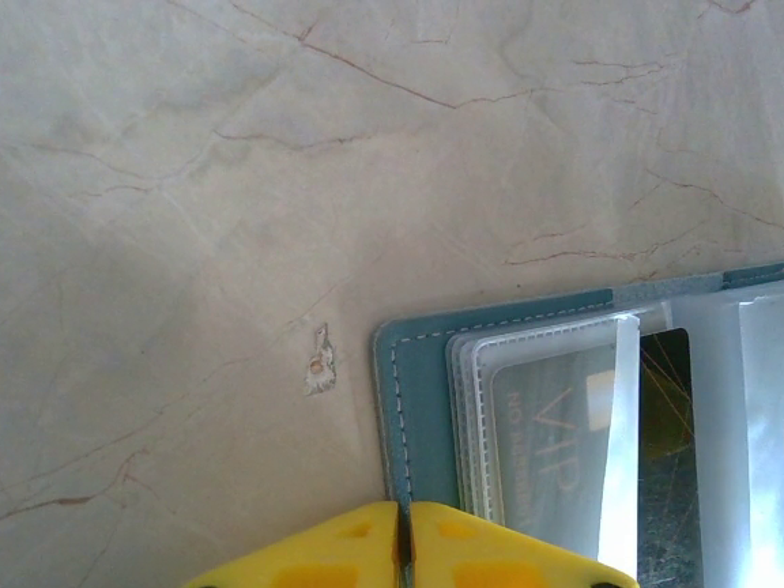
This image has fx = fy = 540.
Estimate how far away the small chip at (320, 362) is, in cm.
9.0
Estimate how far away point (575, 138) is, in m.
0.117
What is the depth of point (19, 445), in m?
0.068
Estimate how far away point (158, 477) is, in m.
0.076
